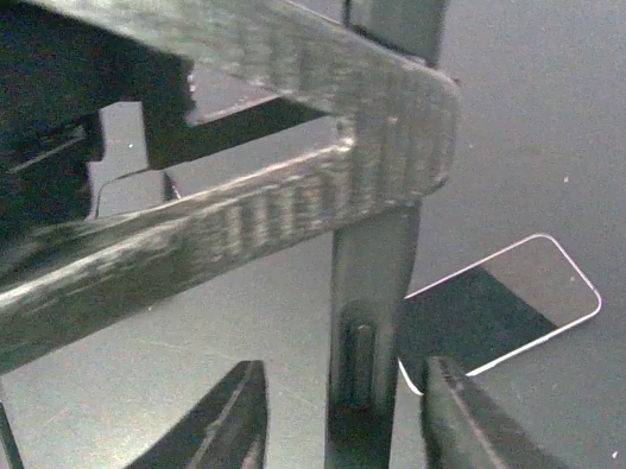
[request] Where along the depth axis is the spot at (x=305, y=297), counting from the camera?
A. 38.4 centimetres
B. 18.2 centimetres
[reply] A
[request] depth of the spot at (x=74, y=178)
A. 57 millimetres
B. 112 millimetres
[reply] B
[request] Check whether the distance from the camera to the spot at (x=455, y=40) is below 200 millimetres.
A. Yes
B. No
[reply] B
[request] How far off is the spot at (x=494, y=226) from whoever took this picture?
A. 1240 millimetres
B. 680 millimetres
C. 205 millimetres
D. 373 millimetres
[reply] D
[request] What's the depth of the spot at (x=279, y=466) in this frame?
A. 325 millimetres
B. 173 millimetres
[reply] A
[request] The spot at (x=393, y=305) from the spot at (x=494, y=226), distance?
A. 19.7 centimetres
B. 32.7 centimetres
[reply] B
